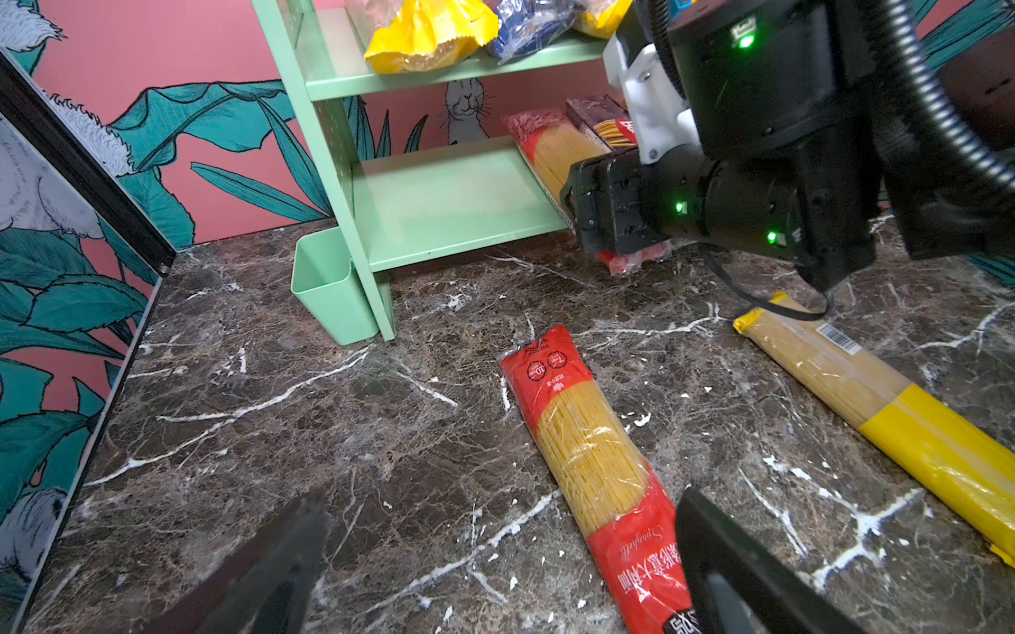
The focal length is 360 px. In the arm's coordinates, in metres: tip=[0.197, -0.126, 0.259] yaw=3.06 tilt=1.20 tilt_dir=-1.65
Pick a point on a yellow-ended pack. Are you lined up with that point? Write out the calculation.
Yellow-ended pack: pixel (879, 406)
Going straight down, the gripper lands at: (498, 603)
Error right in the picture ≈ 0.372 m
Error up in the picture ≈ 0.134 m
Picture right, in the arm's axes = (cos(yaw), sin(yaw)) = (cos(3.06), sin(3.06)) = (-0.997, 0.082)
Picture up, in the arm's axes = (-sin(yaw), cos(yaw)) = (-0.082, -0.997)
Move = error right * picture right + error up * picture up = 0.372 * (-0.997, 0.082) + 0.134 * (-0.082, -0.997) = (-0.382, -0.103) m
New position = tip + move = (0.197, -0.126) + (-0.382, -0.103) = (-0.185, -0.229) m
Distance to move = sqrt((-0.382)^2 + (-0.103)^2) = 0.396 m
Lined up (within 0.02 m)? 0.396 >= 0.02, so no
